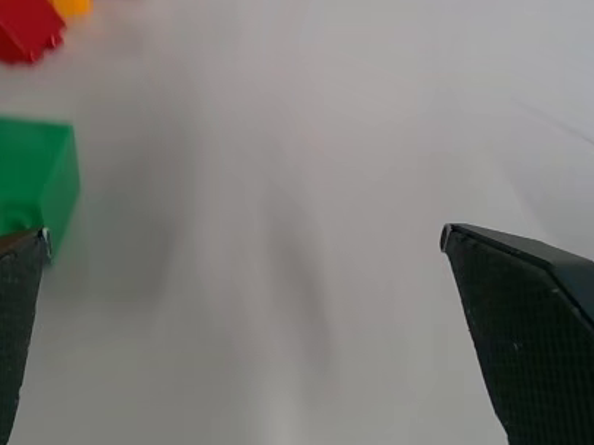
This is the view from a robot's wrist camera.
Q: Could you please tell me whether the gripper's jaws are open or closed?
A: The gripper's jaws are open.
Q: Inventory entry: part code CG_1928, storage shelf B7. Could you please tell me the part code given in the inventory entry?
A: The part code is CG_1928.
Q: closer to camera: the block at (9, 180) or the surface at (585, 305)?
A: The closer one is the surface at (585, 305).
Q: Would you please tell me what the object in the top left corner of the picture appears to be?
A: It appears to be a red toy building brick.
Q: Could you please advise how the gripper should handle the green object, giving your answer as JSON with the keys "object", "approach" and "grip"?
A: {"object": "green block", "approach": "move to the left until the block is between the jaws, without knocking it", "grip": "close gently on two opposite sides"}
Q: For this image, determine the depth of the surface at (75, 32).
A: 0.280 meters, roughly.
